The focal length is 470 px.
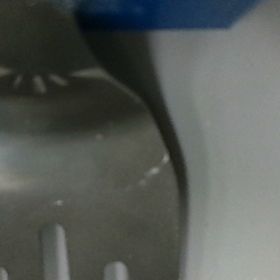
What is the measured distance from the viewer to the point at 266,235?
86 millimetres

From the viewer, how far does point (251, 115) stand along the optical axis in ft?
0.253

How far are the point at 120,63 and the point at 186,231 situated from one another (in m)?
0.032

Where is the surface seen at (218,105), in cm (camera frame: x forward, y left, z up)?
(7.7, -1.2, 0.6)

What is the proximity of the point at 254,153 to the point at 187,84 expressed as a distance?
0.053 ft

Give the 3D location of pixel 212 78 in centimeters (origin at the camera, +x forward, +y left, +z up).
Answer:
(7.5, -1.1, 1.0)

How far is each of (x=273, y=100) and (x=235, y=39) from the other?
0.037ft

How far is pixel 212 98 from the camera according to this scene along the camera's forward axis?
0.076 m

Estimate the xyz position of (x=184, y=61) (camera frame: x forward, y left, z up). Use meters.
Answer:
(0.075, -0.007, 0.012)

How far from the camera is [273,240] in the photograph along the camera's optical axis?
0.283 ft

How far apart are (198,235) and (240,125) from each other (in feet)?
0.071

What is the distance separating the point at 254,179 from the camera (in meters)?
0.081

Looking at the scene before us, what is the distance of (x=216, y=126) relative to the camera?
0.078m

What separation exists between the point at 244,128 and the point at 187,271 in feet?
0.095

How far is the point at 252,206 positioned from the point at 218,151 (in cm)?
1.2

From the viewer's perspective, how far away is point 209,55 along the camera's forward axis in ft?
0.243

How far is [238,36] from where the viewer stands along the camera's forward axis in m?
0.073

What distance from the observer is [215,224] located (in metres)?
0.085
